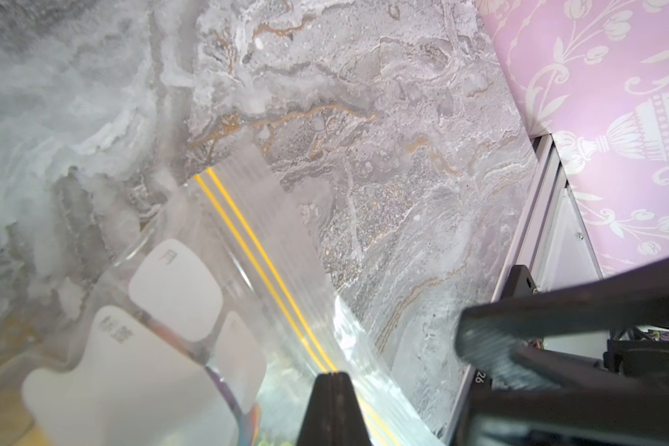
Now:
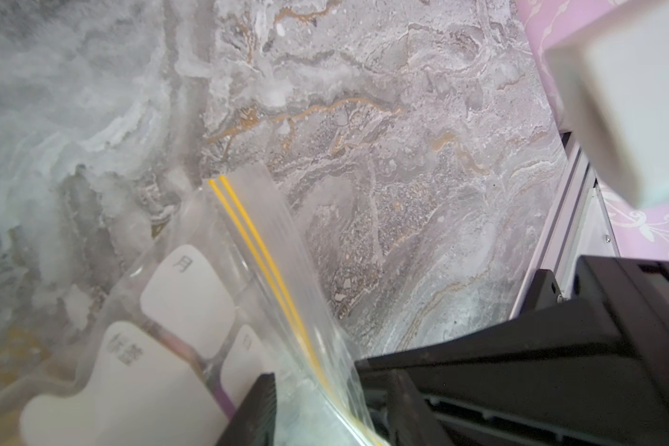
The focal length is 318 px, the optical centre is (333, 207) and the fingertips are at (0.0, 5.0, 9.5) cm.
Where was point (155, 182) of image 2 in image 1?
[142, 182]
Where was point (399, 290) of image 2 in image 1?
[378, 284]
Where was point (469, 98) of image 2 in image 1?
[441, 105]
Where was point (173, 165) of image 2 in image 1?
[160, 167]
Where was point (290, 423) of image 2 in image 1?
[275, 410]
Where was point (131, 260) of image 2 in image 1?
[119, 253]
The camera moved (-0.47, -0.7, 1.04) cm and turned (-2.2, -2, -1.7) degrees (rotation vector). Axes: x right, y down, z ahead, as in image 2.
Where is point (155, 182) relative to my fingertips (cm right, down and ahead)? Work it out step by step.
In image 1: (142, 182)
Lens distortion: small
Corrected for the turn = (142, 182) rotated by (2.2, 2, 1.7) degrees = (157, 165)
Shift in y = 165 - 182 = -17 px
Pixels from centre = 165 - 207 = -42 px
Depth = (focal length * move down - pixels from centre * move ahead) / shift = (318 * (-0.7) - (-42) * 1.04) / (-17) = (-222.6 - (-43.68)) / (-17) = -178.92 / (-17) = 10.5 cm
Right of the camera = (x - centre x) * depth / focal length = (155 - 333) * 10.5 / 318 = -5.9 cm
Down from the camera = (y - centre y) * depth / focal length = (182 - 207) * 10.5 / 318 = -0.8 cm
From the fingertips = (right, down, depth) - fingertips = (-5.9, -0.8, 10.5) - (0.0, 5.0, 9.5) = (-5.9, -5.8, 1.0) cm
Between the fingers? no
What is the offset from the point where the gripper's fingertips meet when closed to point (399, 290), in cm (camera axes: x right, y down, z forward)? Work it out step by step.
In image 1: (378, 284)
Lens distortion: small
Corrected for the turn = (378, 284) rotated by (2.2, 2, 1.7) degrees = (387, 273)
Shift in y = 273 - 290 = -17 px
Pixels from centre = 273 - 207 = 66 px
Depth = (focal length * move down - pixels from centre * move ahead) / shift = (318 * (-0.7) - 66 * 1.04) / (-17) = (-222.6 - 68.64) / (-17) = -291.24 / (-17) = 17.1 cm
Right of the camera: about 3.6 cm
Down from the camera: about 4.2 cm
From the fingertips = (right, down, depth) - fingertips = (3.6, 4.2, 17.1) - (0.0, 5.0, 9.5) = (3.6, -0.8, 7.6) cm
Between the fingers? no
